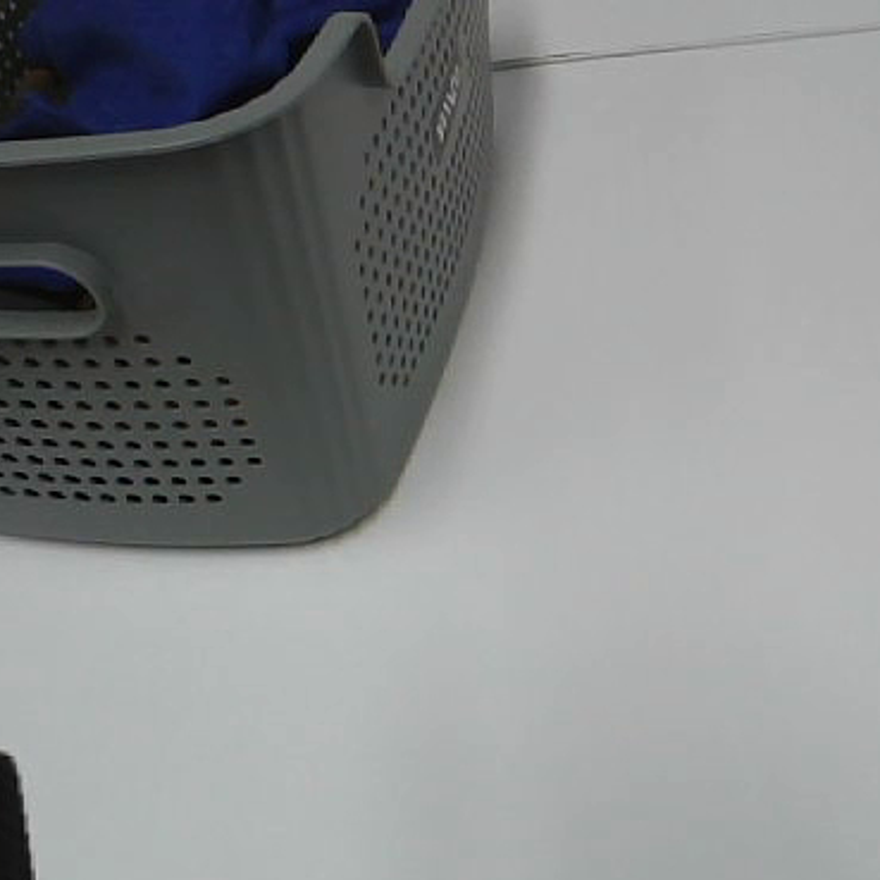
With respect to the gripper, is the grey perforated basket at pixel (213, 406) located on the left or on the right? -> Going by the photo, left.
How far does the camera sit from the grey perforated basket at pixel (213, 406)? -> It's 40.0 cm away.
